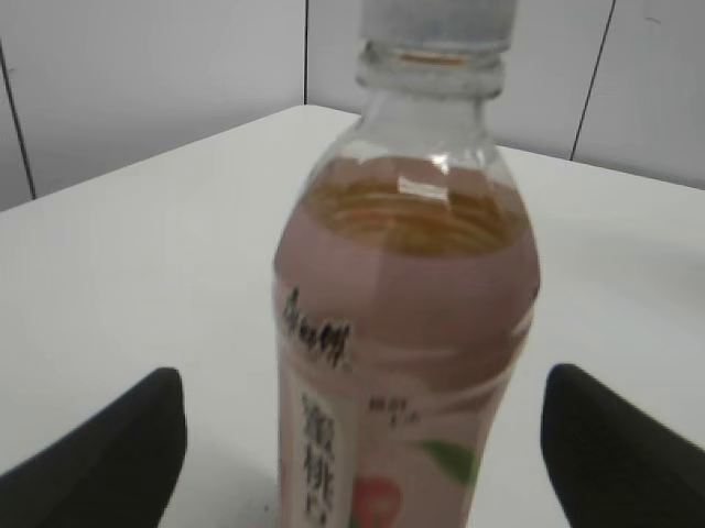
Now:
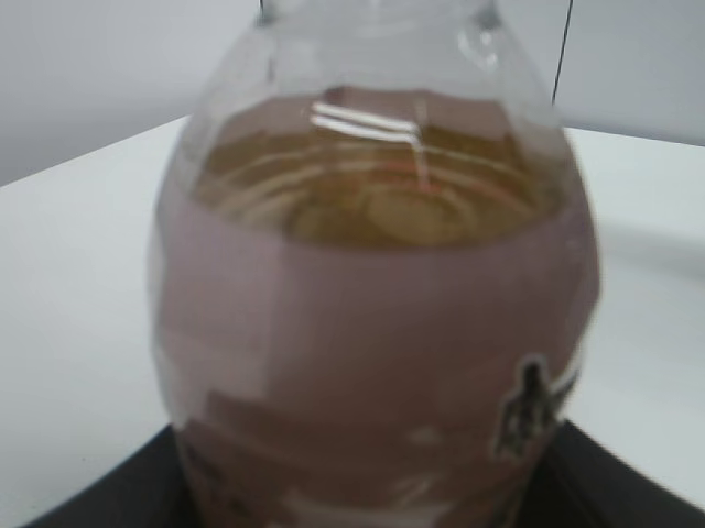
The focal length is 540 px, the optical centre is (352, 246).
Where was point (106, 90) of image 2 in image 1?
[158, 97]
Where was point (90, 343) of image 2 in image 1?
[165, 332]
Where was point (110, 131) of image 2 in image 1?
[158, 134]
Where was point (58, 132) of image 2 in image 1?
[113, 133]
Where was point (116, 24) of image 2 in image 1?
[173, 36]
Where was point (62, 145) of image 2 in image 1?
[115, 145]
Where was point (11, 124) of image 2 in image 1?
[73, 123]
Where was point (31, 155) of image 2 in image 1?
[88, 153]
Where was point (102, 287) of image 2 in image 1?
[170, 283]
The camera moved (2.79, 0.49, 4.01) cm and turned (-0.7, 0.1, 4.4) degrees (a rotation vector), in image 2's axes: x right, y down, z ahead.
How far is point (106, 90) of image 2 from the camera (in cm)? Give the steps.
In image 1: (158, 97)
Lens distortion: small
With the camera's turn undone = (158, 97) rotated by (0.7, -0.1, -4.4) degrees = (145, 105)
Disparity in x = 145 − 106 = 39 px
Pixels from centre = 145 − 352 = -207 px
Depth = (focal length × move right − pixels from centre × move ahead) ÷ disparity = (540 × 2.79 − (-207) × 4.01) ÷ 39 = (1506.6 − (-830.07)) ÷ 39 = 2336.67 ÷ 39 = 59.9 cm
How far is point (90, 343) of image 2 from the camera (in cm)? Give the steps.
In image 1: (165, 332)
Lens distortion: small
With the camera's turn undone = (165, 332) rotated by (0.7, -0.1, -4.4) degrees = (171, 339)
Disparity in x = 171 − 90 = 81 px
Pixels from centre = 171 − 352 = -181 px
Depth = (focal length × move right − pixels from centre × move ahead) ÷ disparity = (540 × 2.79 − (-181) × 4.01) ÷ 81 = (1506.6 − (-725.81)) ÷ 81 = 2232.41 ÷ 81 = 27.6 cm
